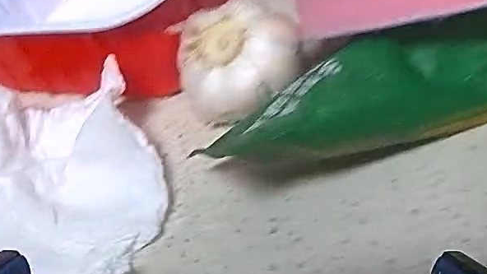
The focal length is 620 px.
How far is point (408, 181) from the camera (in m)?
0.209
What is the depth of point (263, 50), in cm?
24.0
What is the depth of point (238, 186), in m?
0.235
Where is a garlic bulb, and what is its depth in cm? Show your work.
Location: (236, 49)
Edges: (181, 79), (297, 36)
Apparent size = √((297 − 181)² + (79 − 36)²) = 124 px
Physical size ≈ 5.1 cm
Depth = focal length × physical size ÷ apparent size = 620 × 5.1 ÷ 124 = 25.5 cm
